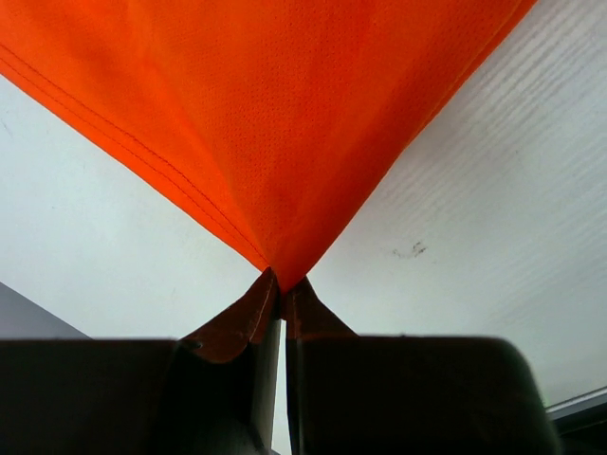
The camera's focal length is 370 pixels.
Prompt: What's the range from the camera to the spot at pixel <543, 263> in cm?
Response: The camera is 17.6 cm from the spot at pixel <543, 263>.

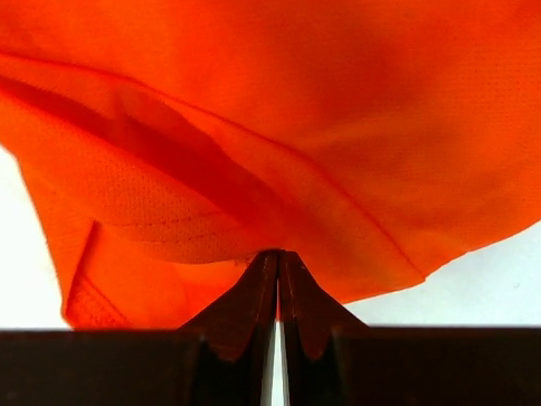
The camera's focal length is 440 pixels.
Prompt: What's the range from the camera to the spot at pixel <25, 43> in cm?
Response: The camera is 11.8 cm from the spot at pixel <25, 43>.

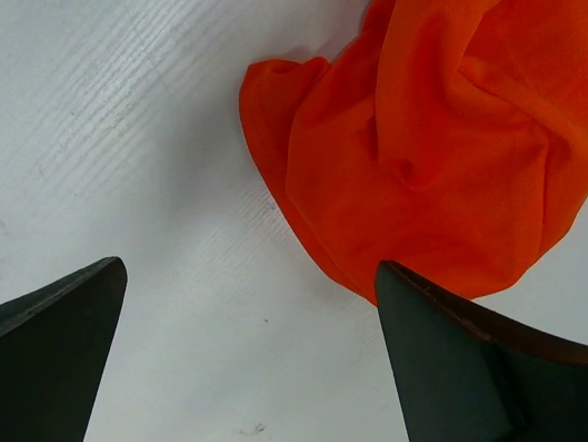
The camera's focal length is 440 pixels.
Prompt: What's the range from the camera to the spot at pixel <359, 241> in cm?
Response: The camera is 21.0 cm from the spot at pixel <359, 241>.

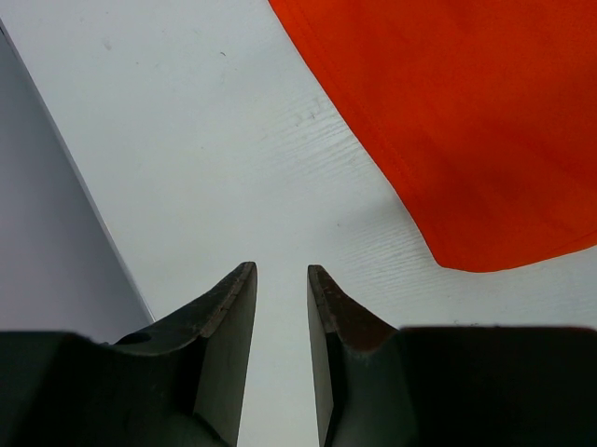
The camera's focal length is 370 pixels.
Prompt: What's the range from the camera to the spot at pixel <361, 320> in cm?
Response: The camera is 8.7 cm from the spot at pixel <361, 320>.

